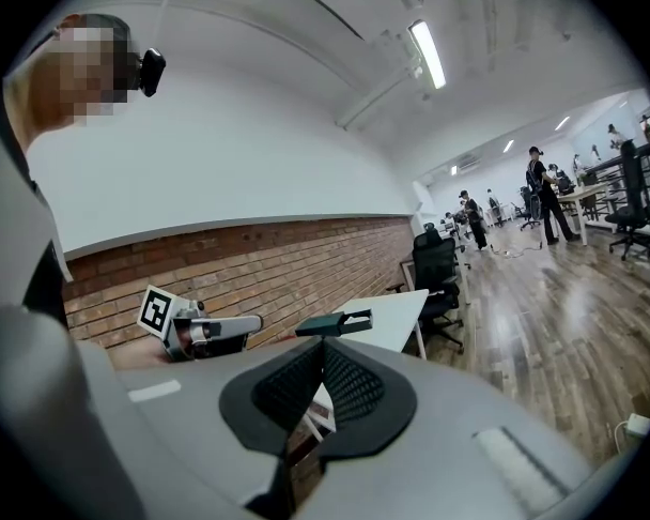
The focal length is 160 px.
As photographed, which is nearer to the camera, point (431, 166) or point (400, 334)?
point (400, 334)

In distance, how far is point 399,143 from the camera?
2767 millimetres

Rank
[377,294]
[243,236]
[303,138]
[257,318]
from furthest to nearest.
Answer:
[377,294] > [303,138] > [243,236] > [257,318]

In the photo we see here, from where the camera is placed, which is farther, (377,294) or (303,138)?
(377,294)

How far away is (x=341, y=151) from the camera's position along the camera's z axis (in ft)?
5.278

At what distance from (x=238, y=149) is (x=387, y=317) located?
1.232 m

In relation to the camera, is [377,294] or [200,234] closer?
[200,234]

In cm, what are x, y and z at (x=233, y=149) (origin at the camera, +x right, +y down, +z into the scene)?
(-52.6, -63.7, 74.8)

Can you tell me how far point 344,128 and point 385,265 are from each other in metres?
1.991

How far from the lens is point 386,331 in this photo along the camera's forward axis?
2.016 feet

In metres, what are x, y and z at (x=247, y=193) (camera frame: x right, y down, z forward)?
(-0.402, -0.347, 0.756)

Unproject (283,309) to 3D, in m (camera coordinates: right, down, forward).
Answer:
(-0.233, 0.283, 0.880)

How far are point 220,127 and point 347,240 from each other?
1.284 meters

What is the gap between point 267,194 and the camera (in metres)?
0.840

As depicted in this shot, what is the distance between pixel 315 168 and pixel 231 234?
2.789 ft

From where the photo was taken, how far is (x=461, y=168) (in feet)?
11.872

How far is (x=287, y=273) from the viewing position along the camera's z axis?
3.141 ft

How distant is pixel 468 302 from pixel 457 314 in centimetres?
29.8

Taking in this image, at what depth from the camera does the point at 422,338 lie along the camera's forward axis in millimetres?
1393

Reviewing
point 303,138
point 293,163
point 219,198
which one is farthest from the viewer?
point 303,138

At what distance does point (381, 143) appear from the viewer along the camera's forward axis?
9.474 feet

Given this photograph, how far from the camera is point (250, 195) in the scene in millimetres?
766

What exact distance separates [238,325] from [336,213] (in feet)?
3.672
